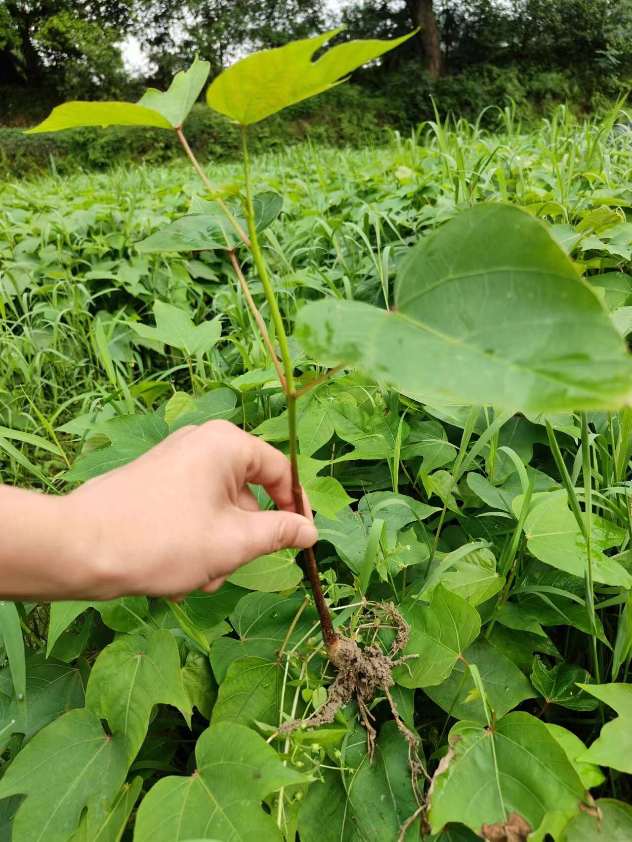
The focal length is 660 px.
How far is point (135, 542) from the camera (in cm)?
30.9
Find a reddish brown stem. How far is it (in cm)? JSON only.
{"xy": [314, 573], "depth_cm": 39.8}
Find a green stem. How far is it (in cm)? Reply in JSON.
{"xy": [291, 404], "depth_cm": 32.3}
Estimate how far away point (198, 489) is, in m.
0.332
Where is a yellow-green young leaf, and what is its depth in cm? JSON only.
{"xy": [287, 76], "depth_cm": 29.5}
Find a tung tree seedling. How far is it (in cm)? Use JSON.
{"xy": [242, 104], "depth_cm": 30.9}
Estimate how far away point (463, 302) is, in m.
0.277
